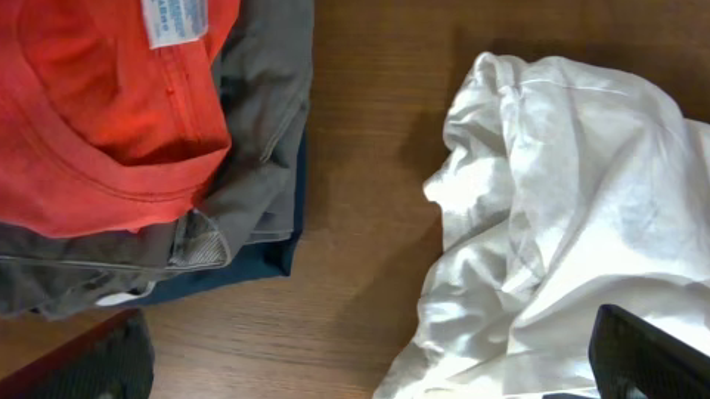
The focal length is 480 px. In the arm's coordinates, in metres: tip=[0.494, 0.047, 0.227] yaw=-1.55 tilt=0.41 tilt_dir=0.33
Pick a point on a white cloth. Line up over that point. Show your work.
White cloth: at (625, 206)
Where the gripper would land: (418, 192)
Offset right in the image ~ 0.114 m
Offset up in the image ~ 0.003 m
Image right, in the arm's axes = (cos(yaw), sin(yaw)) = (cos(-1.55), sin(-1.55)) = (0.021, -1.000)
Image up, in the arm's axes = (-sin(yaw), cos(yaw)) = (1.000, 0.021)
Move = offset right * image right + offset up * image up = 0.114 * (0.021, -1.000) + 0.003 * (1.000, 0.021) = (0.005, -0.114) m
Goal = tip + move = (0.494, 0.047) + (0.005, -0.114) = (0.499, -0.067) m
Distance to move = sqrt(0.005**2 + (-0.114)**2) = 0.114 m
Already lined up (within 0.02 m)? 0.114 >= 0.02, so no
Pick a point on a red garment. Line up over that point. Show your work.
Red garment: at (67, 135)
Where the gripper would land: (418, 192)
Offset right in the image ~ -0.174 m
Offset up in the image ~ 0.037 m
Image right, in the arm's axes = (cos(yaw), sin(yaw)) = (cos(-1.55), sin(-1.55)) = (0.021, -1.000)
Image up, in the arm's axes = (-sin(yaw), cos(yaw)) = (1.000, 0.021)
Move = offset right * image right + offset up * image up = -0.174 * (0.021, -1.000) + 0.037 * (1.000, 0.021) = (0.033, 0.175) m
Goal = tip + move = (0.494, 0.047) + (0.033, 0.175) = (0.527, 0.222) m
Distance to move = sqrt(0.033**2 + 0.175**2) = 0.178 m
Already lined up (within 0.02 m)? 0.178 >= 0.02, so no
